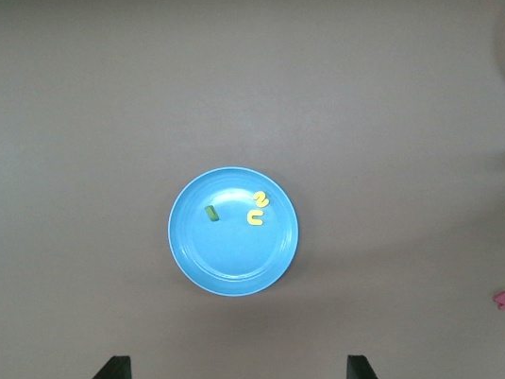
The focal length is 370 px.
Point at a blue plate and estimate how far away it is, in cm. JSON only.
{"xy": [234, 256], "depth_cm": 57.4}
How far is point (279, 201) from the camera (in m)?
0.557
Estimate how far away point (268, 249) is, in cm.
57.0
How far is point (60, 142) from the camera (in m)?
0.568
